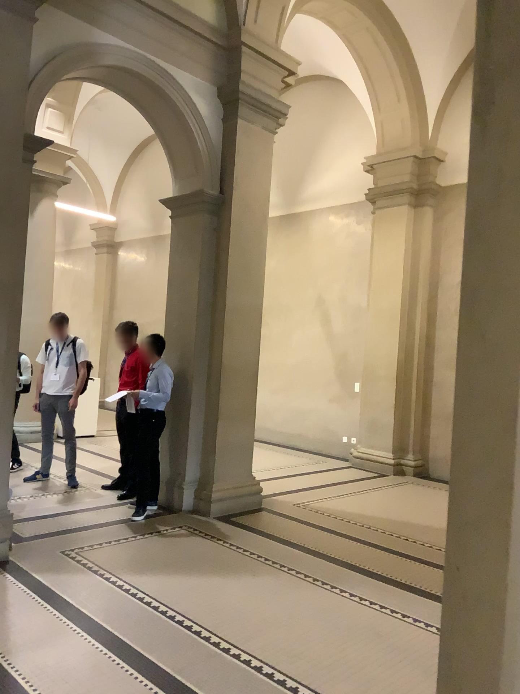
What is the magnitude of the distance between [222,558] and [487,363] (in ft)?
12.1

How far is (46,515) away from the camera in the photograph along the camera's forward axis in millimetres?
4992

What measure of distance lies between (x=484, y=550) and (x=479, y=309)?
49 cm

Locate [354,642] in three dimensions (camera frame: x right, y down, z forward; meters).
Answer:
(0.53, 1.69, 3.24)

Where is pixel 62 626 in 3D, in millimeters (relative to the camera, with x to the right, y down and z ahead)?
(-1089, 1586, 3209)

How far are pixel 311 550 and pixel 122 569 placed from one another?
61.0 inches

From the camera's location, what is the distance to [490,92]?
4.03 feet

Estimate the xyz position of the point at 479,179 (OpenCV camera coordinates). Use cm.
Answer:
(47, -34, 123)

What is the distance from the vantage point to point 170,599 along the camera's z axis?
3629mm

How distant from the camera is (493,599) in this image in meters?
1.13

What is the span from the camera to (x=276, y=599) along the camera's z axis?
3.76 metres

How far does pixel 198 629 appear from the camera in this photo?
3.27 meters

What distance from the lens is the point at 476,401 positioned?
1196mm

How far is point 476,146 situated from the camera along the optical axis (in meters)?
1.24

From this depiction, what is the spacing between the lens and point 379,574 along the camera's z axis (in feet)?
13.9

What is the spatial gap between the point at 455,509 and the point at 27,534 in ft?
13.7
